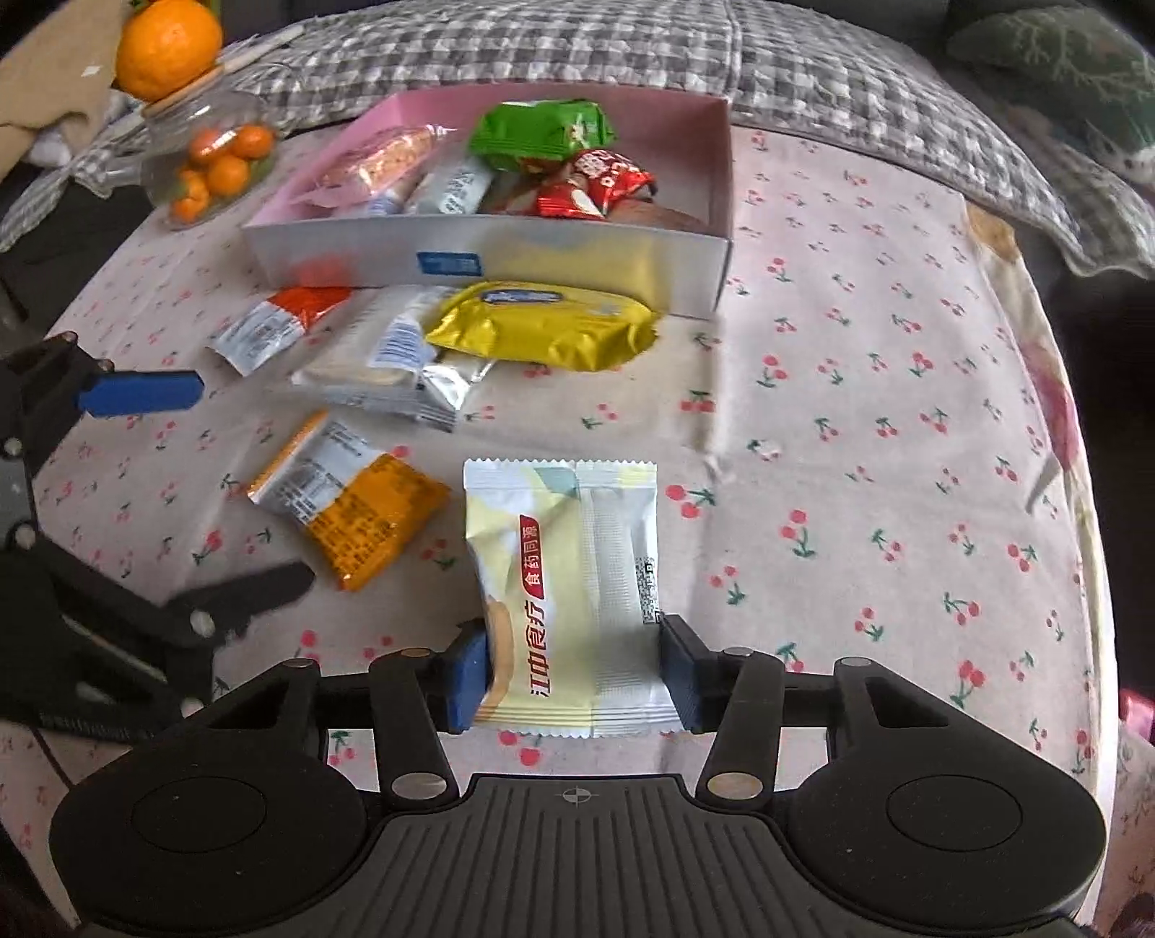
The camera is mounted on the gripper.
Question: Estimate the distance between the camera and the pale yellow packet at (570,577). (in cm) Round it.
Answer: 14

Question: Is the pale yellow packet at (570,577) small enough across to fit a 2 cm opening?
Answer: no

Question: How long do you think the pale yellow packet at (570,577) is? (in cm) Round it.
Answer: 8

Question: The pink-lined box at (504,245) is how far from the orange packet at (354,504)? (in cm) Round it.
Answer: 13

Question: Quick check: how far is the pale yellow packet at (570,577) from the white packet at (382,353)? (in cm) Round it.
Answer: 10

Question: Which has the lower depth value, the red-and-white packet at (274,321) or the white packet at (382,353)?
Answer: white packet

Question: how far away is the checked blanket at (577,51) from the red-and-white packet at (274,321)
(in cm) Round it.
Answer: 31

